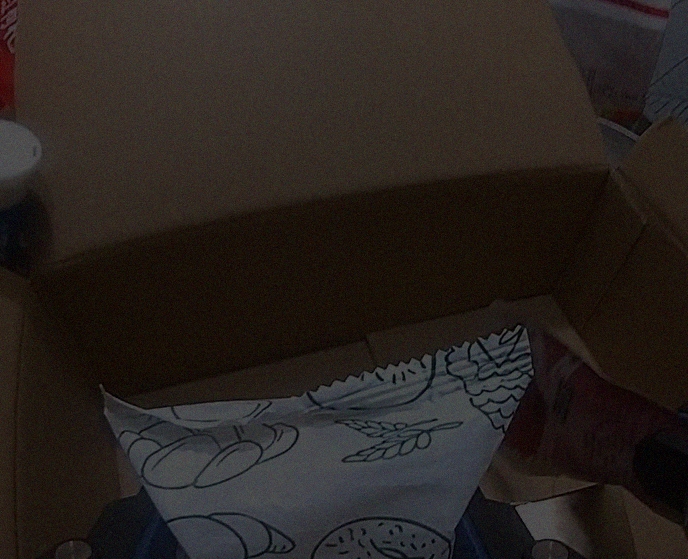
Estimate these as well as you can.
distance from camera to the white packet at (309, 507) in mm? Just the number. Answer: 82
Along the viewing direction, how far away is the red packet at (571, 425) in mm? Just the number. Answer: 130
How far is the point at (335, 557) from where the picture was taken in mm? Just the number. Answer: 82
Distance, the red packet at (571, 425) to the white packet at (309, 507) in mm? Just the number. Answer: 87
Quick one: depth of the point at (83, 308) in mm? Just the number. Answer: 161
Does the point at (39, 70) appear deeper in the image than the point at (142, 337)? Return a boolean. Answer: False
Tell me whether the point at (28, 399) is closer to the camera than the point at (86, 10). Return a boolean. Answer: True
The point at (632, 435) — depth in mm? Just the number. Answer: 112
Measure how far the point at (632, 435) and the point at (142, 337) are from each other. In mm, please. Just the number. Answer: 170
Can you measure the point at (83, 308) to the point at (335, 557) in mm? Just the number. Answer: 127
